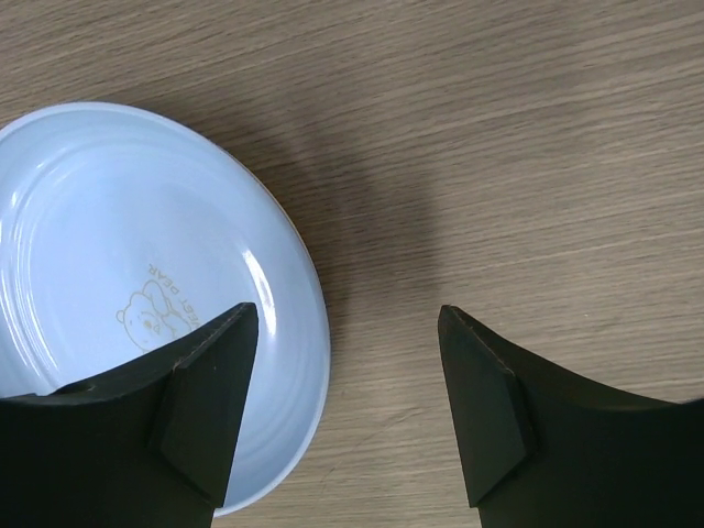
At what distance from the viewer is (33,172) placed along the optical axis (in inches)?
7.70

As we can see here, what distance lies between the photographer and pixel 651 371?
0.633 feet

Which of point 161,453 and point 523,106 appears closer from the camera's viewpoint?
point 161,453

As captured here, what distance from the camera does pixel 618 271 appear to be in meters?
0.186

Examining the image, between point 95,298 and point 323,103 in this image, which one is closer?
point 323,103

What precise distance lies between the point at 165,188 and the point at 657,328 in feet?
0.751

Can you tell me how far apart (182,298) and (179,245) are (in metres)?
0.026

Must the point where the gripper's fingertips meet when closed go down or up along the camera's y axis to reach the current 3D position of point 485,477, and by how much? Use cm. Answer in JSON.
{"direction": "down", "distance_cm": 3.1}

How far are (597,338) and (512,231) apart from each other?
6.3 centimetres

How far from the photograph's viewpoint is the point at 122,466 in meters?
0.065

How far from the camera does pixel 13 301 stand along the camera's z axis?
0.220 m

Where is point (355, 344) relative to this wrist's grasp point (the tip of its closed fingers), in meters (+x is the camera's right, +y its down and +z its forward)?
(0.004, 0.022, 0.065)

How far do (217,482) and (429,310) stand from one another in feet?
0.404

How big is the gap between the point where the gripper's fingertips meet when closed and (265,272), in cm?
6.2

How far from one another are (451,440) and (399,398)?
3.4cm

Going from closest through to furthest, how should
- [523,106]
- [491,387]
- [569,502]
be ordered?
[569,502]
[491,387]
[523,106]

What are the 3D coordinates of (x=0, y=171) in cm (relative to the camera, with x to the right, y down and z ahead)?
(-15.8, -4.1, 19.1)

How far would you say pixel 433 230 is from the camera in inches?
7.70

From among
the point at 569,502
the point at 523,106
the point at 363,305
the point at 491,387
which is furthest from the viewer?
the point at 363,305

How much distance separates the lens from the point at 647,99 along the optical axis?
170mm

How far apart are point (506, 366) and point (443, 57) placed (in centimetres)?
14.0

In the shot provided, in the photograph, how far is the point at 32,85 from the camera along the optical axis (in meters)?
0.213

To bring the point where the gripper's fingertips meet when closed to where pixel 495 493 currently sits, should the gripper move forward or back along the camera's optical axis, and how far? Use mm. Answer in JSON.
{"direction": "back", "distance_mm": 58}

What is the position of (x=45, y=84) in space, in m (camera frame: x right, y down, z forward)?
(-0.153, -0.089, 0.212)

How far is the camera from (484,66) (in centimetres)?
17.8

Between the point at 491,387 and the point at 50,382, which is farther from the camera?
the point at 50,382

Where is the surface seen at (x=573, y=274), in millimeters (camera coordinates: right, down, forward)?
(97, 5, 190)
